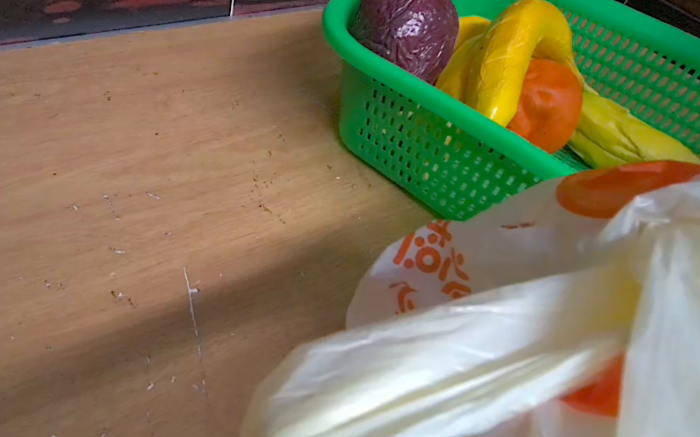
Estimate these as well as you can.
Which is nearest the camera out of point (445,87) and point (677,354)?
point (677,354)
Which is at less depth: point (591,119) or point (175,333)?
point (175,333)
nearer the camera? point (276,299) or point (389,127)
point (276,299)
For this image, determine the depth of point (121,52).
41.0 centimeters
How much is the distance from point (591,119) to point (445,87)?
14.0 centimeters
